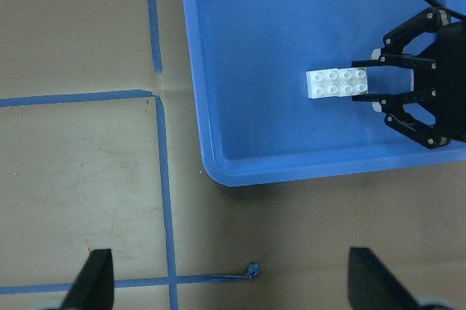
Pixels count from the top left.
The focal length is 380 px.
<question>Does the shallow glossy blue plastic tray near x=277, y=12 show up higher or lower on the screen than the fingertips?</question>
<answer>The shallow glossy blue plastic tray near x=277, y=12 is higher in the picture.</answer>
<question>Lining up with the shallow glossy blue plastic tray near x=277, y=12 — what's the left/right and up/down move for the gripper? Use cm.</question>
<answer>7.4cm to the right and 14.4cm up in the gripper's own frame.</answer>
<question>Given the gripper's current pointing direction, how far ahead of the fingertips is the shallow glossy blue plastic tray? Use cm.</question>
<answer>The shallow glossy blue plastic tray is 31.8cm ahead.</answer>
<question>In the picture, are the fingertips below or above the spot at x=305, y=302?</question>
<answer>The fingertips appear above the spot at x=305, y=302 in the picture.</answer>
